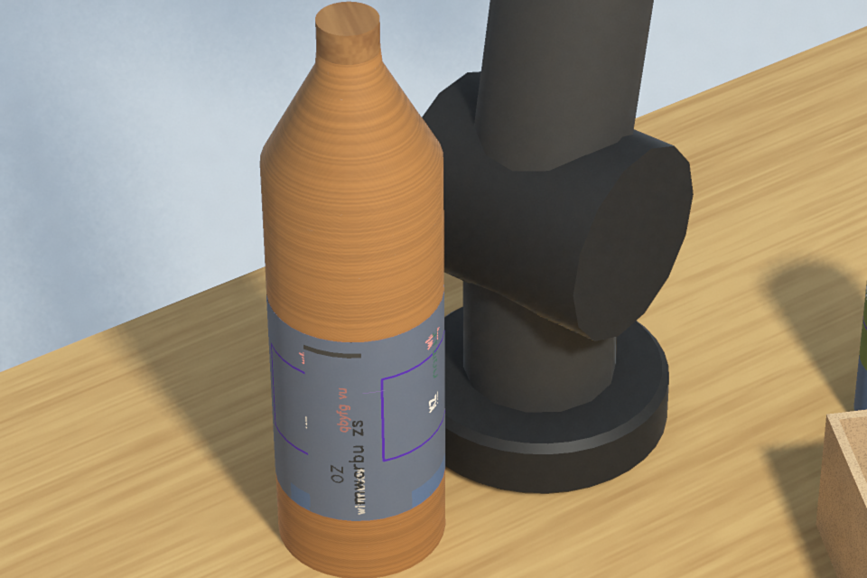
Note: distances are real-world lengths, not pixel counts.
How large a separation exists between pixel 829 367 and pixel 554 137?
27.0cm

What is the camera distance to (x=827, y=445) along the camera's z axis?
1498 millimetres

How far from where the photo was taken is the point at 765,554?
4.989ft

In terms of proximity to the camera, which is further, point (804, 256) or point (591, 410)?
point (804, 256)

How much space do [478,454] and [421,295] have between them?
0.161m

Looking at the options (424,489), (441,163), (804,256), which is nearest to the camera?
(441,163)

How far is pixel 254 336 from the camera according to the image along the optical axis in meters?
1.670

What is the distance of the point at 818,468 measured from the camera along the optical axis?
157.5cm

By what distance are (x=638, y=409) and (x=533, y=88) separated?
20.4cm

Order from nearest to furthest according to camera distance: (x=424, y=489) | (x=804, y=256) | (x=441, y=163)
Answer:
(x=441, y=163) < (x=424, y=489) < (x=804, y=256)

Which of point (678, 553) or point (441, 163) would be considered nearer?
point (441, 163)

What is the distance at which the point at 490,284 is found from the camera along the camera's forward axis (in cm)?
150.8

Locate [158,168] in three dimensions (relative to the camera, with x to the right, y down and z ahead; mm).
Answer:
(-277, -122, 2957)

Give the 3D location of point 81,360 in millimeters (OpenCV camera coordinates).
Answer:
(-198, 40, 1653)

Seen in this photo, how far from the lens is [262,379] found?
1.639 meters

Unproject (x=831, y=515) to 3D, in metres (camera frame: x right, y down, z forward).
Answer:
(0.204, 0.116, 1.506)

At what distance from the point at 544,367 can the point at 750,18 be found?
1692 millimetres

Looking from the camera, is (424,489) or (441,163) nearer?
(441,163)

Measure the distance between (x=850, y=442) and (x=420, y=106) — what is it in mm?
1582

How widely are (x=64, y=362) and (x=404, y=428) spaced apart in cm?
27.7

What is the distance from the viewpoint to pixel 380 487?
147.2cm

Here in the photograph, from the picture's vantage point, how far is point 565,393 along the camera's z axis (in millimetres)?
1554

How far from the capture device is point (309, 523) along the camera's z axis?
4.908 ft
